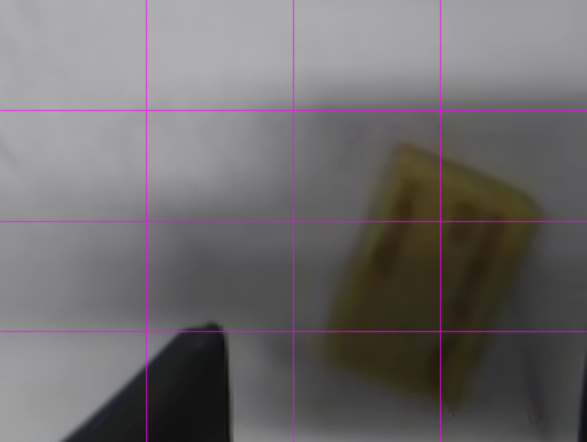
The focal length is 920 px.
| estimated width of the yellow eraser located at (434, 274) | 2.4 cm |
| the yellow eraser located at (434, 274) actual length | 3.6 cm |
